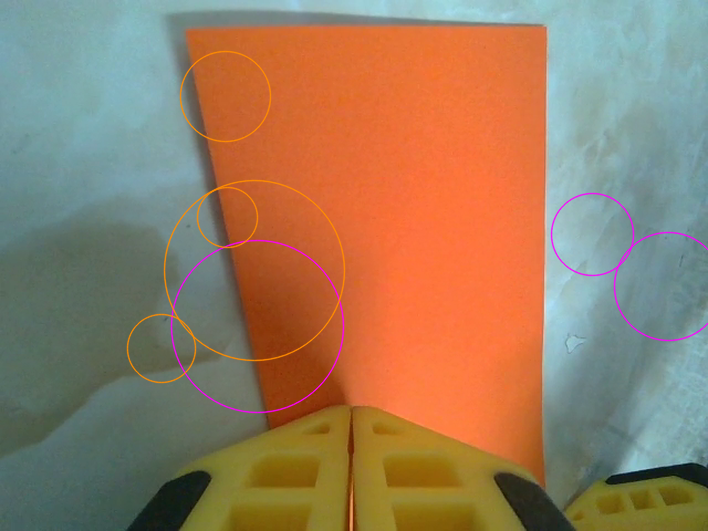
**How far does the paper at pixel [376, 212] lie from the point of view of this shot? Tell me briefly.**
Looks like 0.088 m.

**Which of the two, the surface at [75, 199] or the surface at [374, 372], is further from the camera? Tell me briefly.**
The surface at [374, 372] is farther.

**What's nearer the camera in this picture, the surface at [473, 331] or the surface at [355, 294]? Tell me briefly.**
The closer one is the surface at [355, 294].

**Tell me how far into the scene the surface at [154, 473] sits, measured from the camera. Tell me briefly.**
Looks like 0.070 m.

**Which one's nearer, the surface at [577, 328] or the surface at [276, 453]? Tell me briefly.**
That's the surface at [276, 453].

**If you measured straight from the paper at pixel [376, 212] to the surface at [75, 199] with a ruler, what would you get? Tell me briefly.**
0.052 m or so.

